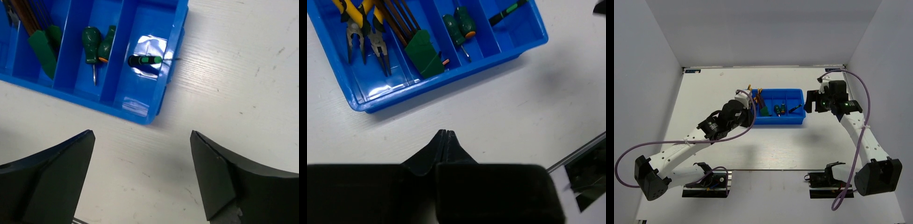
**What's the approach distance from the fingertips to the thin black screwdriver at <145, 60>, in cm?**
about 13.3 cm

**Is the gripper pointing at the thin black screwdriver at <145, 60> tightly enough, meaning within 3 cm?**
yes

